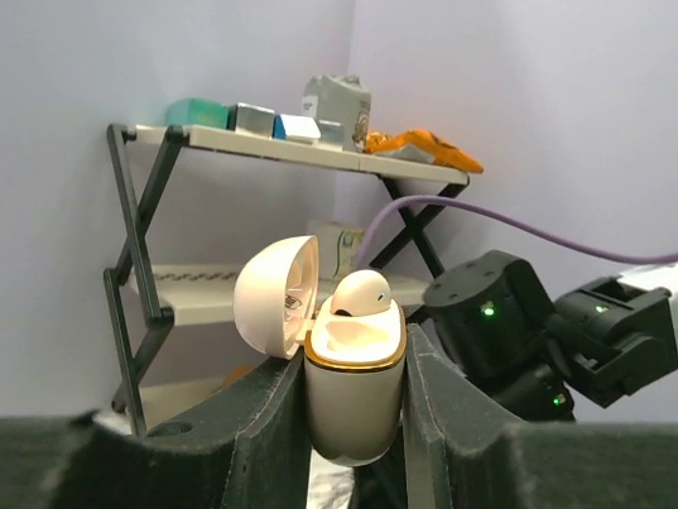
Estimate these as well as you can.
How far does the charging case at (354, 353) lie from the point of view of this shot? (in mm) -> I'd say 104 mm.
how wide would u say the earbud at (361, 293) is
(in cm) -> Looks like 1.4 cm.
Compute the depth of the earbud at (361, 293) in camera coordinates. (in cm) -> It's 12.5 cm away.
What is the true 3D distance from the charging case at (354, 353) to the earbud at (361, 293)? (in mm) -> Best guess: 24 mm.
